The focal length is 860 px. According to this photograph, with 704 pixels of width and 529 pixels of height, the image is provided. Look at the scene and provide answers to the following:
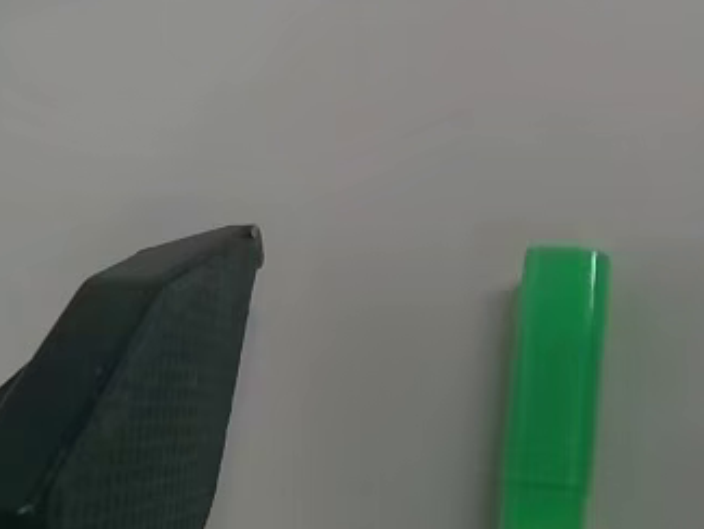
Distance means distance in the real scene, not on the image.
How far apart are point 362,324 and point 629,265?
33mm

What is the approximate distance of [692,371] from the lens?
0.095 metres

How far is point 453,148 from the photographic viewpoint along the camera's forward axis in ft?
0.373

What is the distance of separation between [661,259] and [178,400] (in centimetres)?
5.8

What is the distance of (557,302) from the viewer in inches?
3.66

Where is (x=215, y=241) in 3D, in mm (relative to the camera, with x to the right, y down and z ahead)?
(-14, -3, 94)

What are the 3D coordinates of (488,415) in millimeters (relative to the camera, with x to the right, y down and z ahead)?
(16, 17, 99)

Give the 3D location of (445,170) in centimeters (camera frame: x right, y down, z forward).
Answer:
(1.2, -1.3, 11.3)

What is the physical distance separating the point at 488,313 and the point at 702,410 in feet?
0.089

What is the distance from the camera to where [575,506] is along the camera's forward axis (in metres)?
0.087

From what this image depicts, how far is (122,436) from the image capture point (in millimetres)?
69

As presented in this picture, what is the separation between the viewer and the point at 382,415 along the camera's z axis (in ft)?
0.336

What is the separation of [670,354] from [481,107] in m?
0.042

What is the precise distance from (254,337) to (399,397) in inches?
0.80

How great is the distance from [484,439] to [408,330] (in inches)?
0.63

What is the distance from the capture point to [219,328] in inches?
3.60

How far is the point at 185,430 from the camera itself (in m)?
0.082

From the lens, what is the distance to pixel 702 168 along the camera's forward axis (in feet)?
0.338
